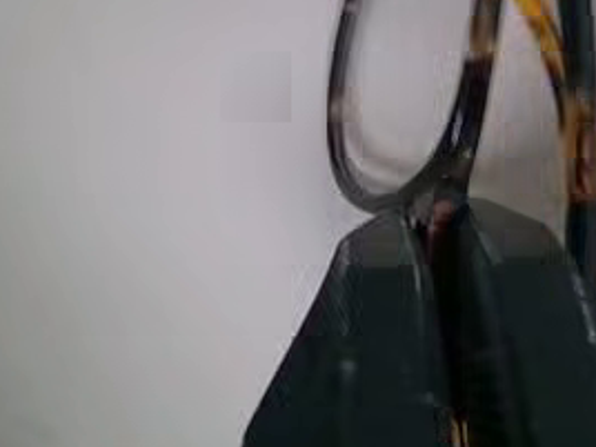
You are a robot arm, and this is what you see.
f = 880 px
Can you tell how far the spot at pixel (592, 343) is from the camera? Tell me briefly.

Roughly 6.7 centimetres from the viewpoint.

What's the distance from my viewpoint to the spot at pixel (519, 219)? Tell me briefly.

The camera is 8.5 centimetres from the spot at pixel (519, 219).

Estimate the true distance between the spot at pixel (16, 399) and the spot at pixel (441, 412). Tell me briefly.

My estimate is 9.7 centimetres.

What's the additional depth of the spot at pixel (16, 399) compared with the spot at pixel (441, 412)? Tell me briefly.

Roughly 7.9 centimetres.

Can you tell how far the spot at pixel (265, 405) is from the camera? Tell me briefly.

7.1 centimetres or so.

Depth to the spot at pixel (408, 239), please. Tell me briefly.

About 8.3 centimetres from the camera.

